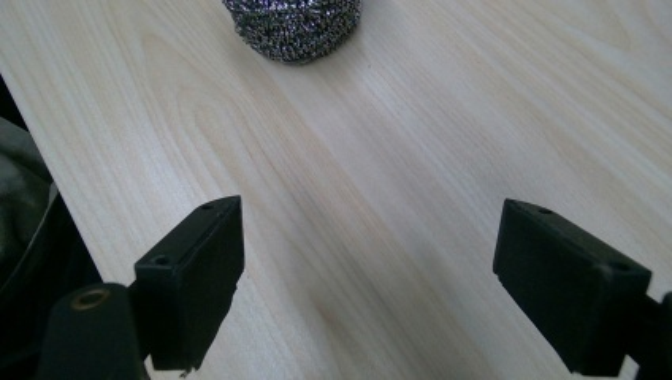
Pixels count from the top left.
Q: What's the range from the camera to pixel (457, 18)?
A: 16 centimeters
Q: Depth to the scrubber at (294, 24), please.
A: 13 centimeters
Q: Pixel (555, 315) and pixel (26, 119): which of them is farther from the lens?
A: pixel (26, 119)
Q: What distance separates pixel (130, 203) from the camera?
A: 15 centimeters
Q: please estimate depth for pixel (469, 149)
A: 14 centimeters
